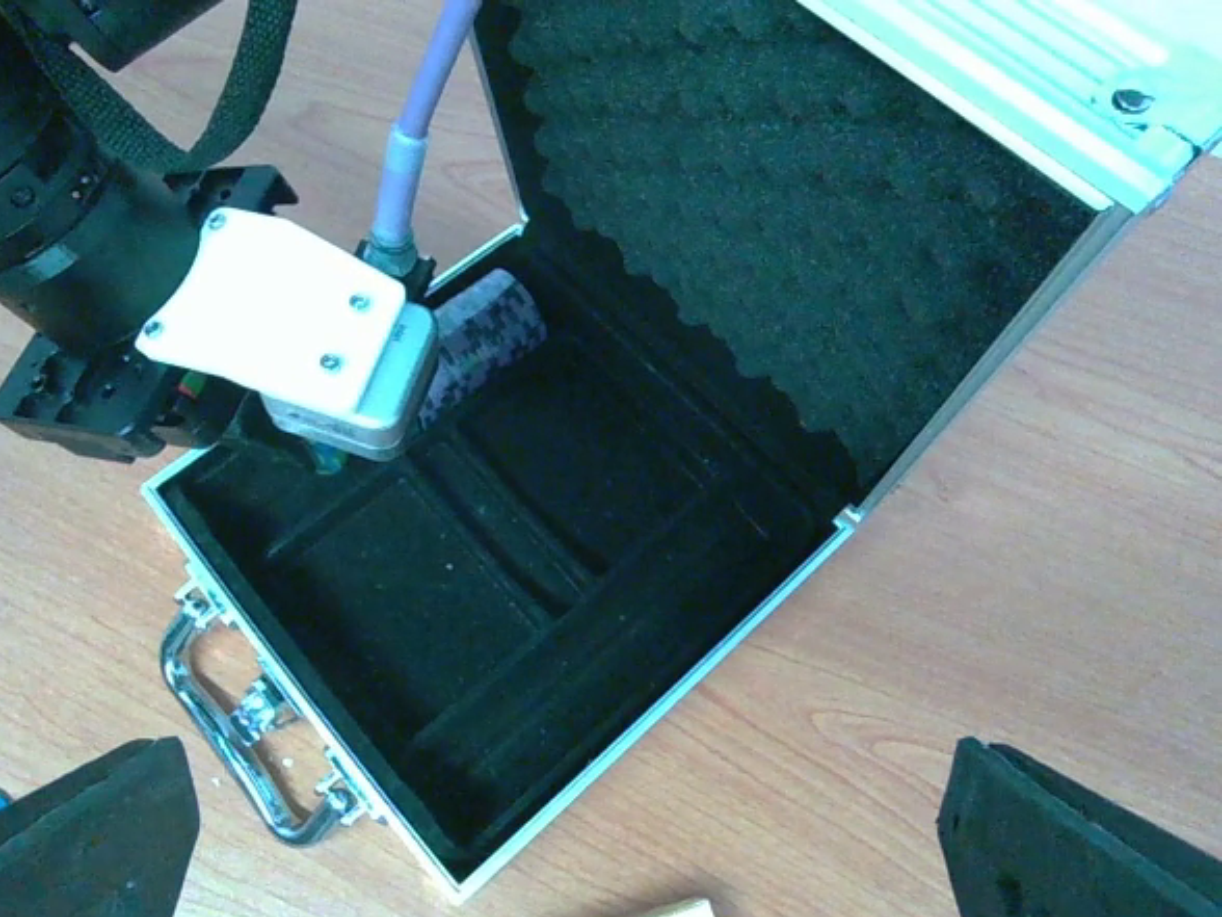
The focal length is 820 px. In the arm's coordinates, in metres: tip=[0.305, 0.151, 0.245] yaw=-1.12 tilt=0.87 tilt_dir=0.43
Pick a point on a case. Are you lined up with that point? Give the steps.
Case: at (803, 217)
Where the gripper would land, going straight down: (553, 840)
Offset right in the picture ~ 0.066 m
Offset up in the picture ~ 0.157 m
Picture right, in the arm's axes = (cos(yaw), sin(yaw)) = (cos(-1.12), sin(-1.12)) = (0.436, -0.900)
Picture up, in the arm's axes = (-sin(yaw), cos(yaw)) = (0.900, 0.436)
Move = offset right * picture right + offset up * picture up = 0.066 * (0.436, -0.900) + 0.157 * (0.900, 0.436) = (0.170, 0.009) m
Target = tip + move = (0.305, 0.151) + (0.170, 0.009) = (0.475, 0.160) m
Distance to move = sqrt(0.170**2 + 0.009**2) = 0.170 m
Lined up (within 0.02 m)? 0.170 >= 0.02, so no
